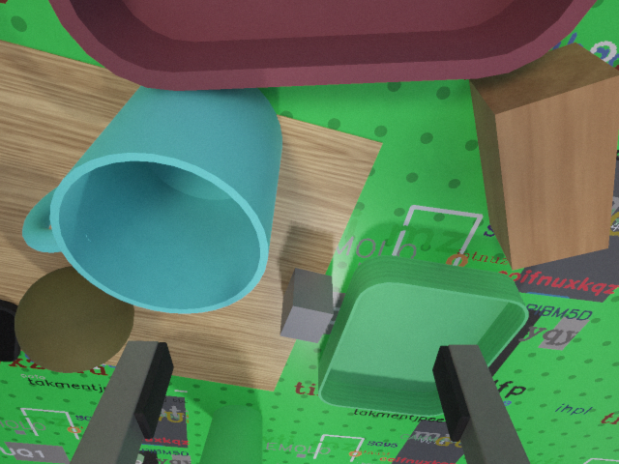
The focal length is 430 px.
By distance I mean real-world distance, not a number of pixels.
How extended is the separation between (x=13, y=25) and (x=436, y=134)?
20.7 centimetres

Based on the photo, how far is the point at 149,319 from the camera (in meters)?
0.325

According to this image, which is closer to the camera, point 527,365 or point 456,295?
point 456,295

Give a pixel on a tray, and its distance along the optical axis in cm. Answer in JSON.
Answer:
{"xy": [412, 331], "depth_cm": 32.5}

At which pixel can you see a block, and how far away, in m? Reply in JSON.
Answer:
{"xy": [549, 154], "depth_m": 0.185}

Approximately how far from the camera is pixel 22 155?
0.234 m

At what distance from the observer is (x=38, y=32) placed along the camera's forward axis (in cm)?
19.4

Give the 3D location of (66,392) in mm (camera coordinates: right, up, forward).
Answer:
(-228, -151, 399)

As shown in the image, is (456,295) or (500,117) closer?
(500,117)

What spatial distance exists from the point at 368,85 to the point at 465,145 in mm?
63

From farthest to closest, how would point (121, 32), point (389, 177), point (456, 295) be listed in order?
point (456, 295) → point (389, 177) → point (121, 32)

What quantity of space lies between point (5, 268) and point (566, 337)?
41.4 cm

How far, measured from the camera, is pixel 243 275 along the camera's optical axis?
185 millimetres

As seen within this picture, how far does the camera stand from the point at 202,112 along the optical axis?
0.164 meters

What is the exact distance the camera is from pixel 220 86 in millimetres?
166

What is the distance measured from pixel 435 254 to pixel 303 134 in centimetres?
12.1

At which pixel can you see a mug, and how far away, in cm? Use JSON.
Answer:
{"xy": [169, 210], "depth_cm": 22.9}

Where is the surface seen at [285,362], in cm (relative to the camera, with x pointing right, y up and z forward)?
(-2.0, -11.1, 36.0)

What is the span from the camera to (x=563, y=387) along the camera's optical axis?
0.379 metres

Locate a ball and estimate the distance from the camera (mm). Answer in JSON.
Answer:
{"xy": [71, 323], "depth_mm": 241}

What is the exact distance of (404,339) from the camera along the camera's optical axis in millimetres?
333
